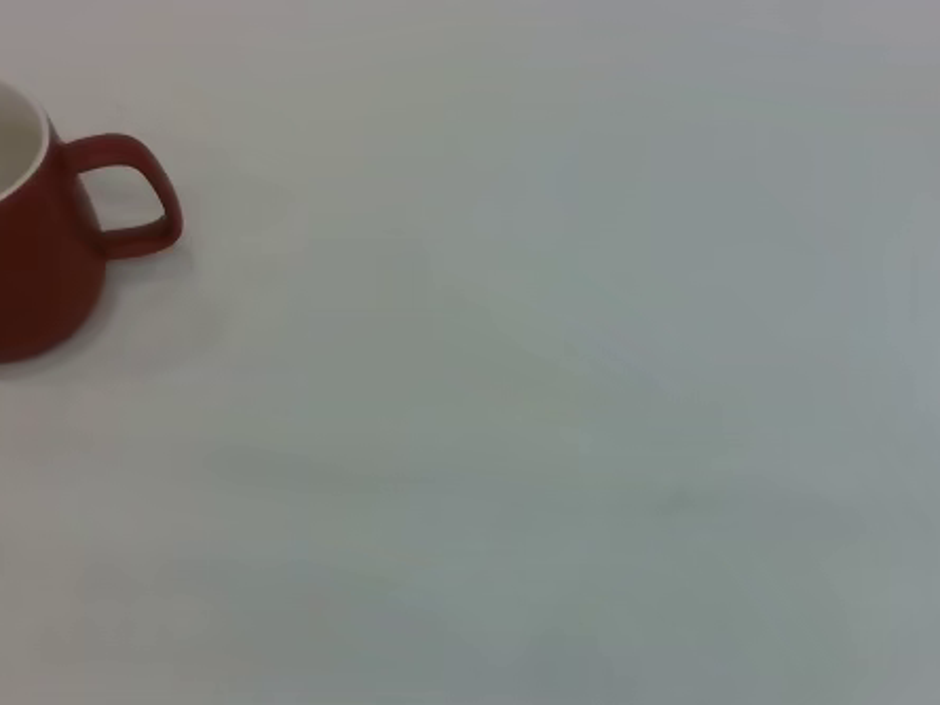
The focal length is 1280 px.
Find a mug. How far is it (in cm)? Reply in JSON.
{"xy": [9, 252], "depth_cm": 48.8}
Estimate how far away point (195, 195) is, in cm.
60.1
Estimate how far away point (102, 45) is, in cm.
64.4
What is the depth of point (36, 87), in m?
0.625
